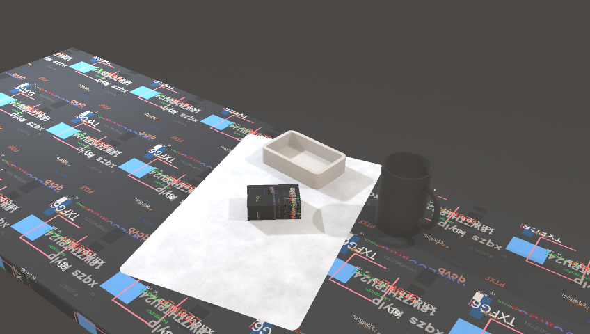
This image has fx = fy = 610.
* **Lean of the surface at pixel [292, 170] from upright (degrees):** 0
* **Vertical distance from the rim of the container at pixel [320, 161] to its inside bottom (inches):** 1.0
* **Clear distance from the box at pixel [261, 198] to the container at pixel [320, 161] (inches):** 1.5
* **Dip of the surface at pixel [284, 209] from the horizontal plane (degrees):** 90
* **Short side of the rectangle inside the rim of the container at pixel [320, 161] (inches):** 2.9
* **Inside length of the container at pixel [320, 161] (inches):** 5.0
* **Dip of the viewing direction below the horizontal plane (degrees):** 34
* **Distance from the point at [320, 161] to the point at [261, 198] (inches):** 7.3
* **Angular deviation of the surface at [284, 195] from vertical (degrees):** 90
